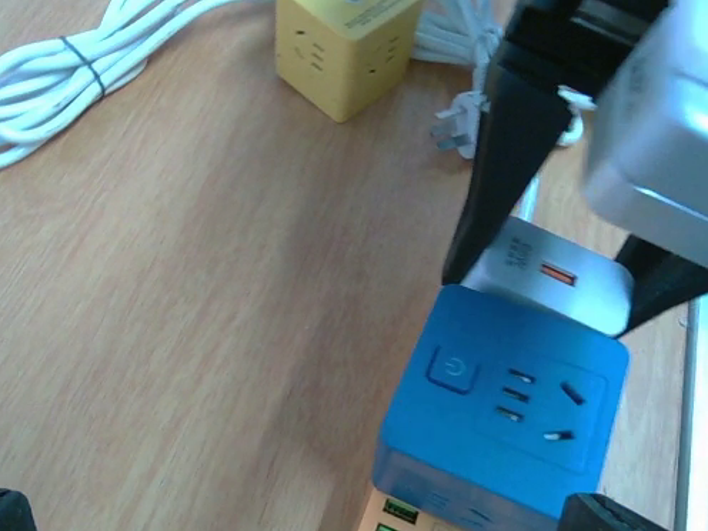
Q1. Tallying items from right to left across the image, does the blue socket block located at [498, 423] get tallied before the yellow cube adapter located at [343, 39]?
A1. Yes.

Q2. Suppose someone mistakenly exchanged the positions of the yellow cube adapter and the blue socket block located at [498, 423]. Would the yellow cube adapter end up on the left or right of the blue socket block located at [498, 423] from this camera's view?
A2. Right.

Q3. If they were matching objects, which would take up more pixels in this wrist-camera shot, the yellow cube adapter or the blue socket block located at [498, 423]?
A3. The blue socket block.

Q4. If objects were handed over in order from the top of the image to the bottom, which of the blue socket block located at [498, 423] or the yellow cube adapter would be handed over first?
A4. The yellow cube adapter.

